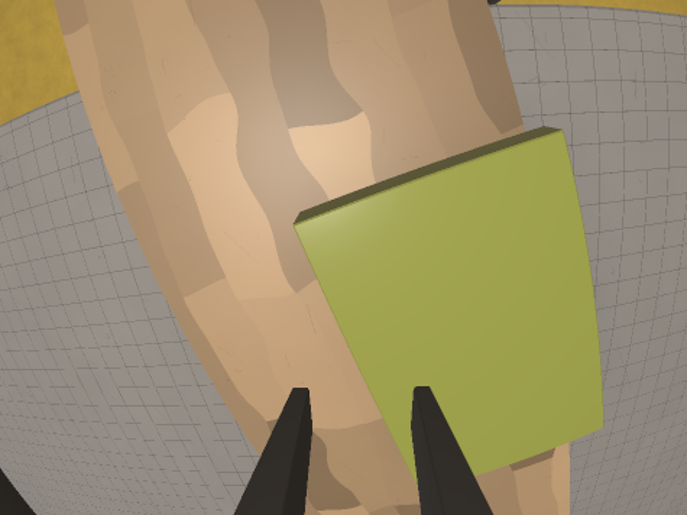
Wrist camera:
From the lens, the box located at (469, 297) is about twenty-one centimetres away.
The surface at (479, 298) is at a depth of twenty-one centimetres.
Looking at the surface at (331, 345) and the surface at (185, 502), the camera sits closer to the surface at (331, 345).
